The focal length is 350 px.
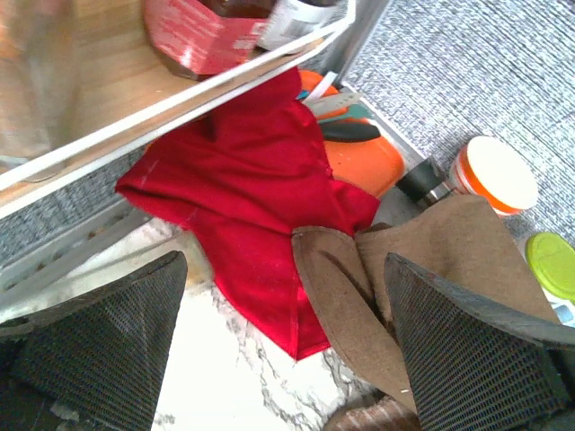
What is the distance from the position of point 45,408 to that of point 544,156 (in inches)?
23.24

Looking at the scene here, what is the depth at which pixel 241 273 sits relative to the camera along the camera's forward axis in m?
0.352

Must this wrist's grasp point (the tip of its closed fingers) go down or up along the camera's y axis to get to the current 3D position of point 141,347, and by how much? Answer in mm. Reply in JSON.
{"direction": "down", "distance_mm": 21}

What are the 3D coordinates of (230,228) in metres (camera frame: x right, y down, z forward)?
(-0.059, 0.012, 0.366)

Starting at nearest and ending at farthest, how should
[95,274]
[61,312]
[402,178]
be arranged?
[61,312] < [95,274] < [402,178]

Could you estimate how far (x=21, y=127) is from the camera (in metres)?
0.118

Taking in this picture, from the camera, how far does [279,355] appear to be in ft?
1.147

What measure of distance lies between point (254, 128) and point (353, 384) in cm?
30.5

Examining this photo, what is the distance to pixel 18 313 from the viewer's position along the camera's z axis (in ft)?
0.983

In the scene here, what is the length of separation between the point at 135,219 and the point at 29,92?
30.6cm

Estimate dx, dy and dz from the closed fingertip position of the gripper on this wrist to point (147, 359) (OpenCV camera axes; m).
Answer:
(-0.037, 0.026, -0.041)

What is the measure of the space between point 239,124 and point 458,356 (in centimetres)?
36.4

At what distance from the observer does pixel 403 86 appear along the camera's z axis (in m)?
0.547

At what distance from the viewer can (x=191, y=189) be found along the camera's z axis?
1.190 feet

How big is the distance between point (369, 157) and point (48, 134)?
424mm

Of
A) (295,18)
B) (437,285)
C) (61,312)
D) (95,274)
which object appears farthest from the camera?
(95,274)

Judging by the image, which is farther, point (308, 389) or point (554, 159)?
point (554, 159)

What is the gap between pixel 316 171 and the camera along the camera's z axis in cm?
44.1

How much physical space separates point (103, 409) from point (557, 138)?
1.874 ft

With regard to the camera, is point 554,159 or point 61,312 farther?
point 554,159

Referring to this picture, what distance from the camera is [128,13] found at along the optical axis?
0.188 meters

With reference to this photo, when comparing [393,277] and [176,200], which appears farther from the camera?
[176,200]

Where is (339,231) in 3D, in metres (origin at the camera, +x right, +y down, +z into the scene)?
(0.058, 0.016, 0.393)

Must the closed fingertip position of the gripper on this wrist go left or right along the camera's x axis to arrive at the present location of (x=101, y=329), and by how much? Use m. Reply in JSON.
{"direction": "left", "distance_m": 0.037}

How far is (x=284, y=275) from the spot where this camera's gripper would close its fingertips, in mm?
222

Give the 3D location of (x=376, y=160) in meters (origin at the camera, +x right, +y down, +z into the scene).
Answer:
(0.127, -0.080, 0.497)

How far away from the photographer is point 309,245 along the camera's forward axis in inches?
14.29
